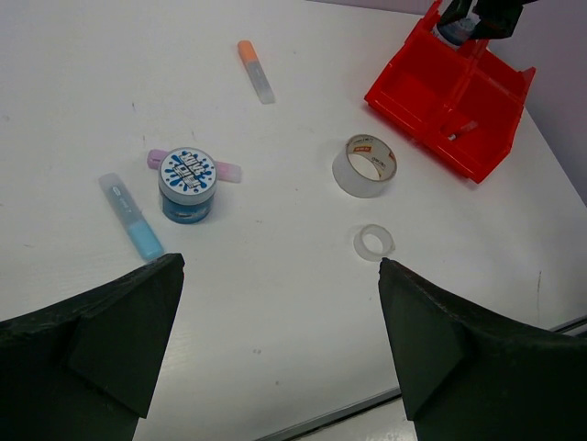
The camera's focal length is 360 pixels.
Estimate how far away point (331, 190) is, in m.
0.527
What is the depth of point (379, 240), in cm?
51.4
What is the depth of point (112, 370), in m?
0.093
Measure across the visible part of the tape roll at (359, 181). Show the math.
Real span ≈ 9.7 cm
Edge pixels: (345, 191), (383, 142)
Span in pixels = √((383 − 345)² + (191 − 142)²) = 62 px
